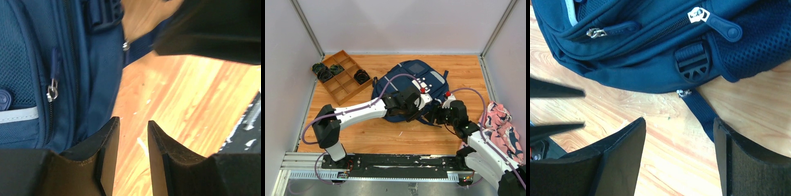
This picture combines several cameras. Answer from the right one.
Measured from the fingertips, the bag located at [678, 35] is 3 inches away.
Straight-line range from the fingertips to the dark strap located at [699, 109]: 3 inches.
